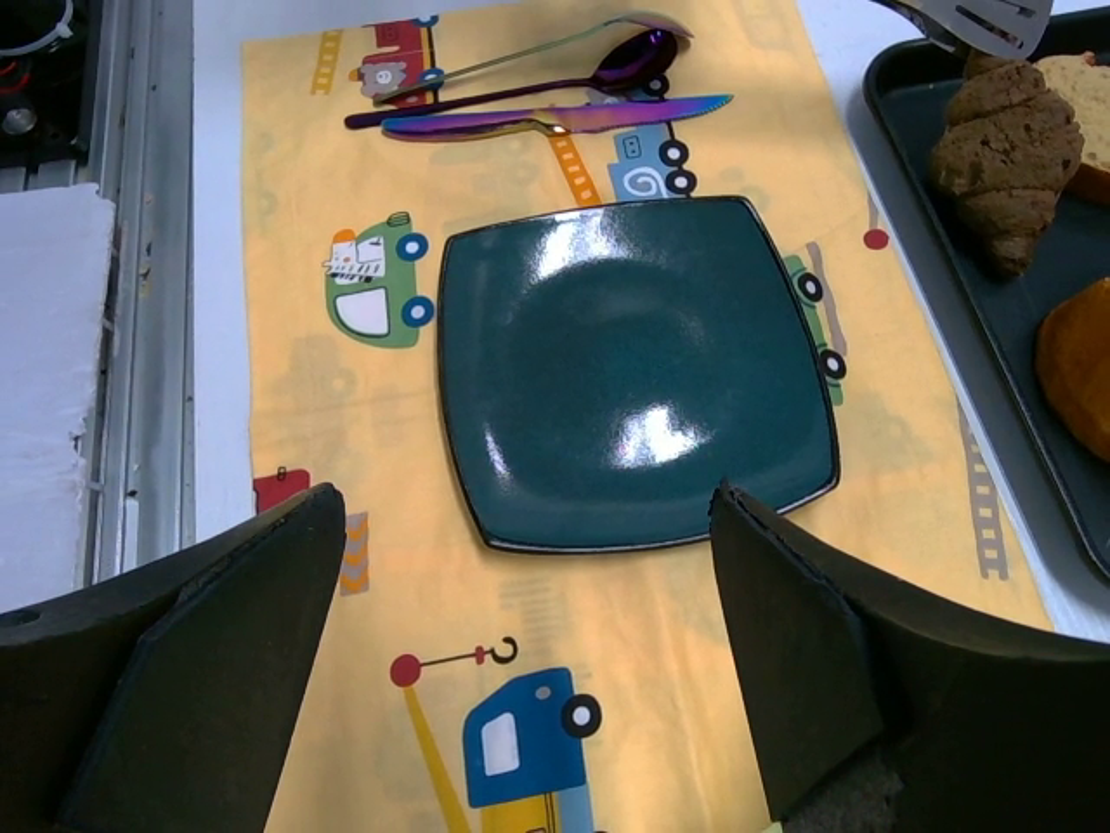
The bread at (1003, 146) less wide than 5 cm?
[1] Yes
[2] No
[2] No
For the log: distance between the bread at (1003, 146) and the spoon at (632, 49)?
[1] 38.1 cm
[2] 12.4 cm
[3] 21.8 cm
[3] 21.8 cm
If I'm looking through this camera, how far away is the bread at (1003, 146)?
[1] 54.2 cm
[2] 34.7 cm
[2] 34.7 cm
